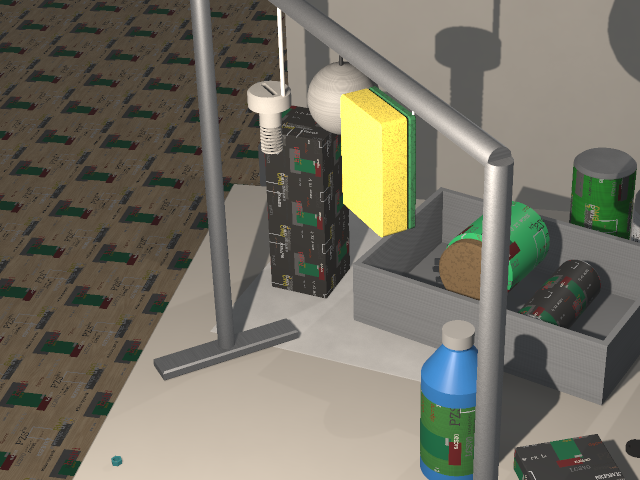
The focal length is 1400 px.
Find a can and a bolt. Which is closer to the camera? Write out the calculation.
Can: pixel (603, 191), depth ≈ 163.9 cm
Bolt: pixel (269, 111), depth ≈ 119.4 cm
Depths: 119.4 < 163.9
Answer: bolt
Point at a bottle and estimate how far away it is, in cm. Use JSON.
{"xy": [449, 405], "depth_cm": 128.9}
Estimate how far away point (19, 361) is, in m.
3.064
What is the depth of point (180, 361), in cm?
150.4
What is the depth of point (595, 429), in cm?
140.8
